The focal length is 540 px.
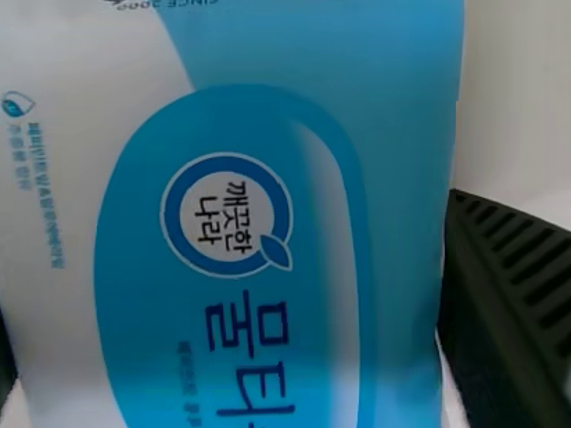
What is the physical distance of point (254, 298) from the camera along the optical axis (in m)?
0.09

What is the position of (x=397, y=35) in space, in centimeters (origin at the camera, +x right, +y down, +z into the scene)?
(1.6, -2.6, 7.7)

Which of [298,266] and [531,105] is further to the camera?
[531,105]

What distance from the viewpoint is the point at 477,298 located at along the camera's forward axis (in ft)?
0.28

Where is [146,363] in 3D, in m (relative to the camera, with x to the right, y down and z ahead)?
(-0.022, 0.024, 0.090)

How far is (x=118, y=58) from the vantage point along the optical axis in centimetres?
7.5

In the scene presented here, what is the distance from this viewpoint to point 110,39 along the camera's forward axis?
0.247 ft

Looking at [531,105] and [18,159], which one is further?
[531,105]

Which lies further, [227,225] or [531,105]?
[531,105]

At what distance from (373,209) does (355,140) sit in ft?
0.04

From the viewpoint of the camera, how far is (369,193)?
8.3cm

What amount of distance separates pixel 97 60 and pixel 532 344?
72 mm

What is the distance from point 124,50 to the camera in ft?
0.25

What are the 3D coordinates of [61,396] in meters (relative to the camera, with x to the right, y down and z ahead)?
(-0.038, 0.031, 0.094)

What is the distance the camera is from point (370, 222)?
0.276 ft

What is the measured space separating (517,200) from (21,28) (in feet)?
0.39

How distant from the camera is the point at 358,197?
83mm

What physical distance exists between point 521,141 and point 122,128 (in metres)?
0.10

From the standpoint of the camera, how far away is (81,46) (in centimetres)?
7.5
